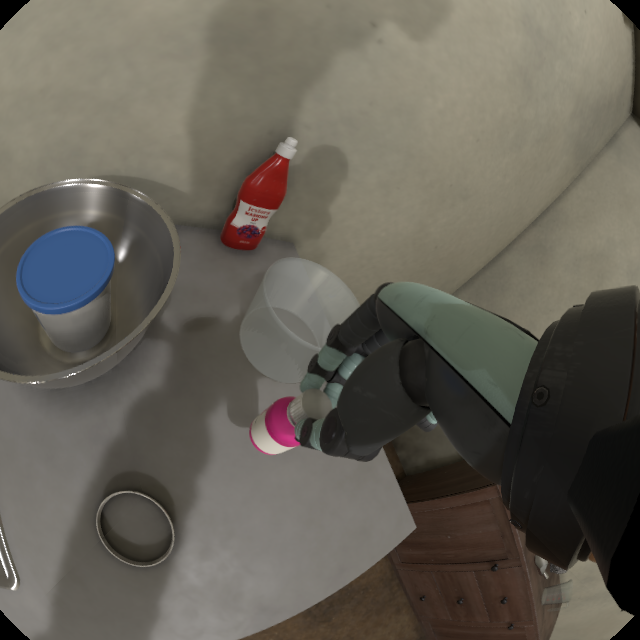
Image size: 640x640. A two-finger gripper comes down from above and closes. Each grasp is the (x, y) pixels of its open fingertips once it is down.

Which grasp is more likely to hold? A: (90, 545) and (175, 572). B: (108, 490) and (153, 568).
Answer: B

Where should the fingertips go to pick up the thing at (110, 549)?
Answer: [[99, 499], [174, 553]]

